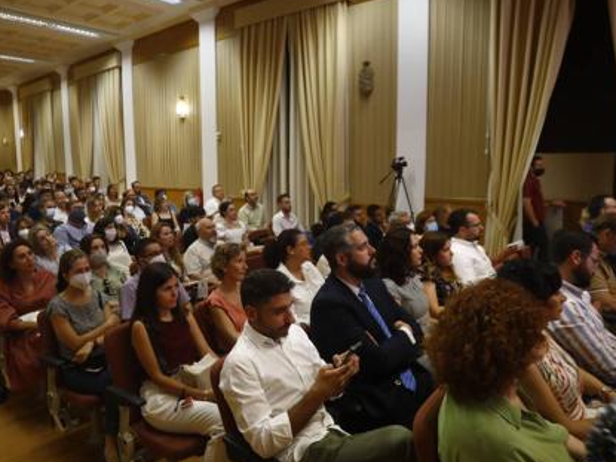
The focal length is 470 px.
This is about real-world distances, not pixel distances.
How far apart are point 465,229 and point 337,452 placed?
284cm

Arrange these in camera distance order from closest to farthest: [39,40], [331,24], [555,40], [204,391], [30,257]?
1. [204,391]
2. [30,257]
3. [555,40]
4. [331,24]
5. [39,40]

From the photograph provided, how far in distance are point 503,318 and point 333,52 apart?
249 inches

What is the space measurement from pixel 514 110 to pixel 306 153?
3.06 meters

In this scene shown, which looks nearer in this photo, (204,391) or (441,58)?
(204,391)

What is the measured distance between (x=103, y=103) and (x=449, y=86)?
8.90m

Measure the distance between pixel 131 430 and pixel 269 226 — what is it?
4656 millimetres

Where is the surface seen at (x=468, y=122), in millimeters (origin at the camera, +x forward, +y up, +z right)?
(5995, 1364, 2001)

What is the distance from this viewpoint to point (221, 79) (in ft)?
28.3

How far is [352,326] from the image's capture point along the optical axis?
214 cm

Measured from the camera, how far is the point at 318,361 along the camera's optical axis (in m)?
2.03

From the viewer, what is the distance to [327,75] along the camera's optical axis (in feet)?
23.1

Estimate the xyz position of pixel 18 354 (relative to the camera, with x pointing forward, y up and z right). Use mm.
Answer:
(3010, -803, -1895)

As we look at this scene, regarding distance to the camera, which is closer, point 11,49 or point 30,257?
point 30,257

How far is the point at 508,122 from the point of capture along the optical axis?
5.60 meters

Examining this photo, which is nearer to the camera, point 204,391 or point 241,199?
point 204,391

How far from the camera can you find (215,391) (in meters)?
1.79

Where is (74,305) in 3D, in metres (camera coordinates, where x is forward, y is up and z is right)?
(2.86, -0.46, -1.44)

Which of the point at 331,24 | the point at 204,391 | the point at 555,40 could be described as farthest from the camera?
the point at 331,24

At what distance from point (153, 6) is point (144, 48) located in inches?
78.9

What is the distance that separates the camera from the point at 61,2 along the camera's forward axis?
8.17 metres

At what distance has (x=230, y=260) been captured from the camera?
2.84m

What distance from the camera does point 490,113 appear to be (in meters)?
5.71
